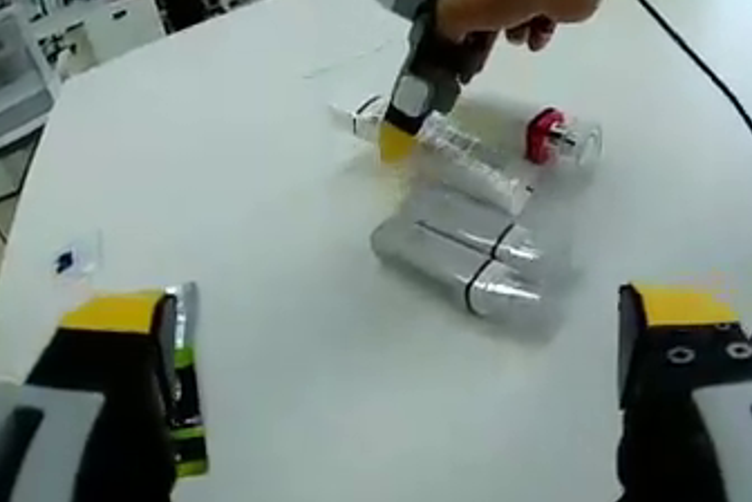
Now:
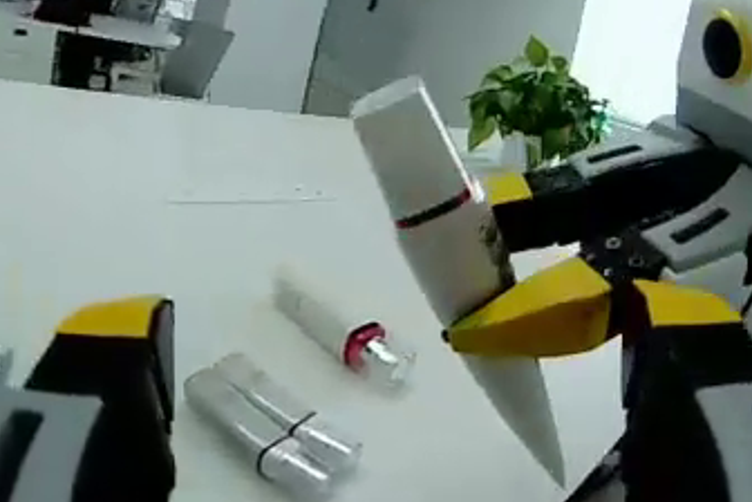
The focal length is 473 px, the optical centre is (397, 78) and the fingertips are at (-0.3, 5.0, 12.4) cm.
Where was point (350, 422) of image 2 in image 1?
[550, 224]
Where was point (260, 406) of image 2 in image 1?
[454, 237]
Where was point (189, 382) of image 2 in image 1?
[372, 238]
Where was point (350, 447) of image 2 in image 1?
[557, 252]
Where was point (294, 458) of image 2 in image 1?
[501, 285]
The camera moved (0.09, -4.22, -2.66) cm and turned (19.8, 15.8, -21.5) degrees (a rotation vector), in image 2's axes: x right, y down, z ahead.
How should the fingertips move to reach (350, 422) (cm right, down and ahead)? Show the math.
Match in image 1: (550, 224)
Lens distortion: too large to triangulate
Depth ≈ 28.1 cm
Right of the camera ≈ -3.5 cm
Down from the camera ≈ 25.4 cm
From the fingertips = (right, down, depth) - fingertips = (-3.5, 25.4, 28.1) - (-0.3, 5.0, 12.4) = (-3.2, 20.4, 15.7) cm
Between the fingers? no
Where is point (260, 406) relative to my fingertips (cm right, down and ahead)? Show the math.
Match in image 1: (454, 237)
Lens distortion: too large to triangulate
Depth ≈ 24.7 cm
Right of the camera ≈ -9.0 cm
Down from the camera ≈ 21.6 cm
From the fingertips = (right, down, depth) - fingertips = (-9.0, 21.6, 24.7) - (-0.3, 5.0, 12.4) = (-8.7, 16.6, 12.3) cm
Between the fingers? no
